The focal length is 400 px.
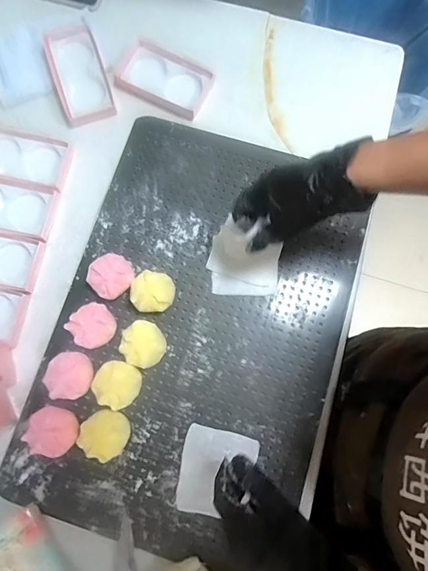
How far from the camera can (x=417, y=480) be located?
297 mm

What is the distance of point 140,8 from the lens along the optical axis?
0.634 m

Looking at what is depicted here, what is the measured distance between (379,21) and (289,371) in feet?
3.313

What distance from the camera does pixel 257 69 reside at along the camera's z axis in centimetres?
65.9

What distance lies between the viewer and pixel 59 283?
601 millimetres

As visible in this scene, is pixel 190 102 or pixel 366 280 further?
pixel 366 280

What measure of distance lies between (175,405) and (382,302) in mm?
1101

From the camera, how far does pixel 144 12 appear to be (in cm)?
63.1

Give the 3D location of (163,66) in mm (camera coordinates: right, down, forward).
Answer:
(-81, -353, 635)

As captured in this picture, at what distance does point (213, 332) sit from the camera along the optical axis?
0.589 metres

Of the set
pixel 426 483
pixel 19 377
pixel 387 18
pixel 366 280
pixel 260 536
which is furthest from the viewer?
pixel 366 280

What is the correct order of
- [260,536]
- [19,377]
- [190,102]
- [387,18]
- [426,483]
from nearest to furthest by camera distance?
[426,483] → [260,536] → [19,377] → [190,102] → [387,18]

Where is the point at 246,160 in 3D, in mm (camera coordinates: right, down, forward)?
(53, -200, 636)

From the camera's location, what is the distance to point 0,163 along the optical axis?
60.8cm

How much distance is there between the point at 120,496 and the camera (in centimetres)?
54.8

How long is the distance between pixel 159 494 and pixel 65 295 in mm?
307

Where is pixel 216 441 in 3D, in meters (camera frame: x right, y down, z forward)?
(0.004, 0.213, 0.560)

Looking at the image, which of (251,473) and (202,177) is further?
(202,177)

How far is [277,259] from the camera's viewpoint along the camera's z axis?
1.909 feet

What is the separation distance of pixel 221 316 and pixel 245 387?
0.344 ft

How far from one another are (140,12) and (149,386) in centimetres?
58.7

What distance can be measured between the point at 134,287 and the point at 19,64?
16.87 inches

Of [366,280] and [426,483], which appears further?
[366,280]
